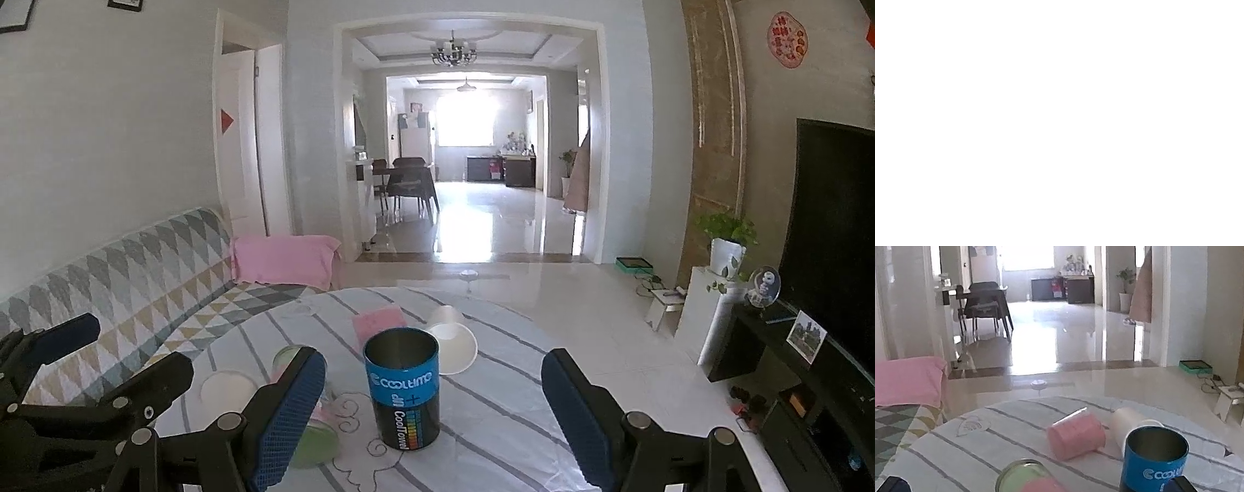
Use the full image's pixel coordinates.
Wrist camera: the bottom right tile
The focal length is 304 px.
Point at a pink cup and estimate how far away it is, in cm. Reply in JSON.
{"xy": [1075, 437], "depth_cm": 42.1}
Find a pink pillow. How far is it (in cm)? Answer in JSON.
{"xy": [891, 383], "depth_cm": 143.2}
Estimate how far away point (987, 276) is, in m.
5.368
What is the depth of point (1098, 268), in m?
5.184
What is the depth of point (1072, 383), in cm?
274.2
